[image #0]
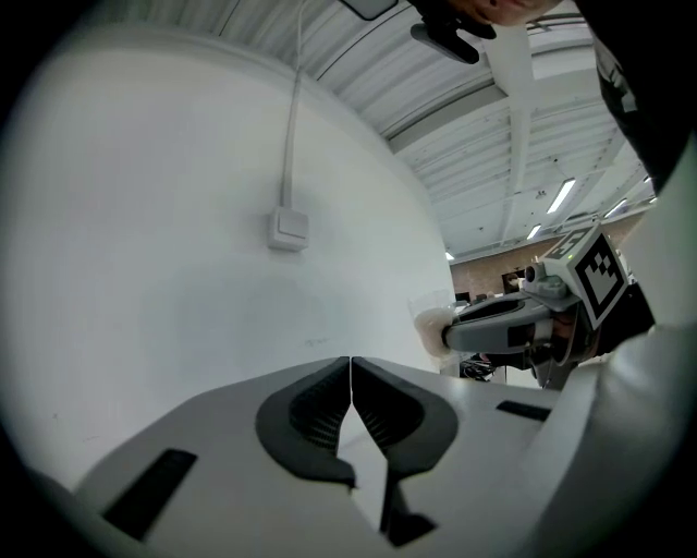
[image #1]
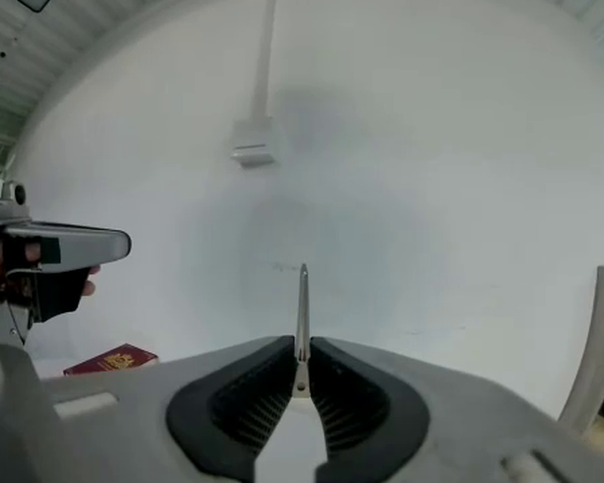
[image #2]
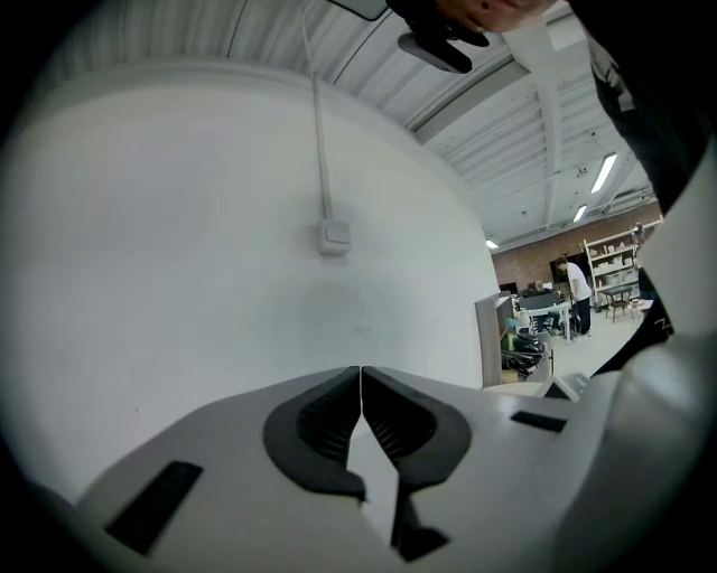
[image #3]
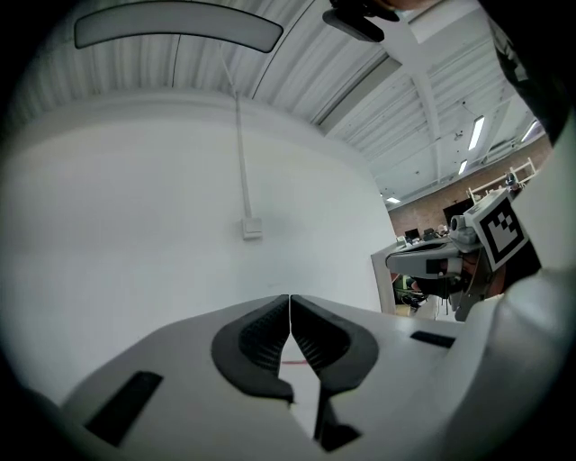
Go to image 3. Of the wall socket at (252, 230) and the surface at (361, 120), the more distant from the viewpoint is the surface at (361, 120).
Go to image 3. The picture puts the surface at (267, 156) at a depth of 79.6 cm.
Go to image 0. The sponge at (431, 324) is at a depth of 15.8 cm.
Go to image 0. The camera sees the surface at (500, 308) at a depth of 15.2 cm.
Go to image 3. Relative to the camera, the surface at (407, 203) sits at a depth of 478.4 cm.
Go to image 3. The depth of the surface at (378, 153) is 205.8 cm.
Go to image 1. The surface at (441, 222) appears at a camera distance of 35.4 cm.
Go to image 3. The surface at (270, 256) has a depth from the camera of 61.7 cm.
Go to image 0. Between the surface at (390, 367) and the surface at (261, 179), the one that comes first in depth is the surface at (390, 367).
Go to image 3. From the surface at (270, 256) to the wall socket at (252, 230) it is 14.9 cm.
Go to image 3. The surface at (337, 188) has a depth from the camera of 111.8 cm.
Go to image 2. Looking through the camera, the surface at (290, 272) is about 38.5 cm away.
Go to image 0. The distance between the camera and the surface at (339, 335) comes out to 42.9 cm.
